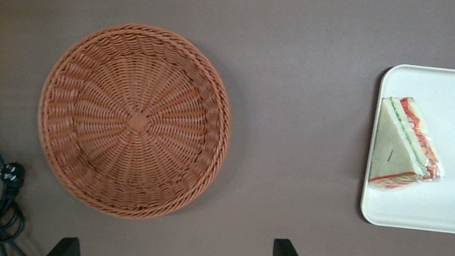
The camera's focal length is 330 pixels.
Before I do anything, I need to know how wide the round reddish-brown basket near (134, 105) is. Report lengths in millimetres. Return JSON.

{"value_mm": 290}

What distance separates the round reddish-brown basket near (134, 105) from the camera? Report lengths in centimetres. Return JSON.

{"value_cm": 52.8}

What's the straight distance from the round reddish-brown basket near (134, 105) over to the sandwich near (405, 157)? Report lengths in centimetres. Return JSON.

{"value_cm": 41.0}

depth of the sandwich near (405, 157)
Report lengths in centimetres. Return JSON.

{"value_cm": 46.2}

